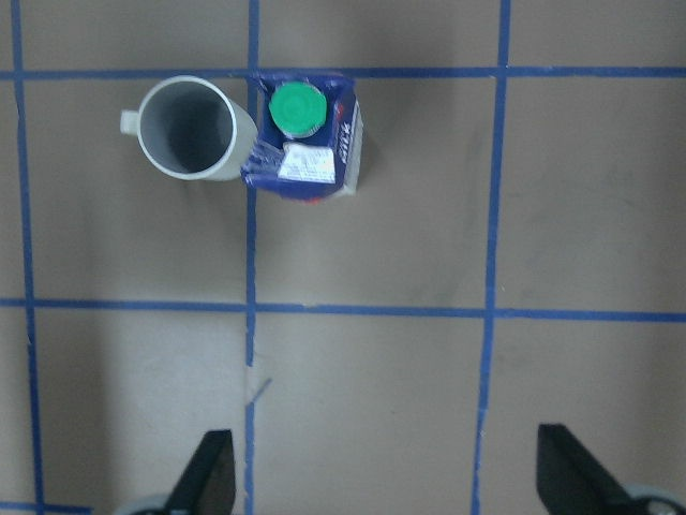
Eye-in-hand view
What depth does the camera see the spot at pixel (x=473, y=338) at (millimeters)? About 509 mm from the camera.
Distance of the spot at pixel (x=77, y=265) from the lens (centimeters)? It's about 52.4 cm away.
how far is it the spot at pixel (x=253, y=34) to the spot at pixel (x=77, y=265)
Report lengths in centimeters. I get 29.9 cm.
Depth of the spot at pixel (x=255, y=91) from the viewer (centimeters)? Somewhere near 49.2 cm.
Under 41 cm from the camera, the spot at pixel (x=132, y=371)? No.
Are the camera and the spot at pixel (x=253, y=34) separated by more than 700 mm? No.
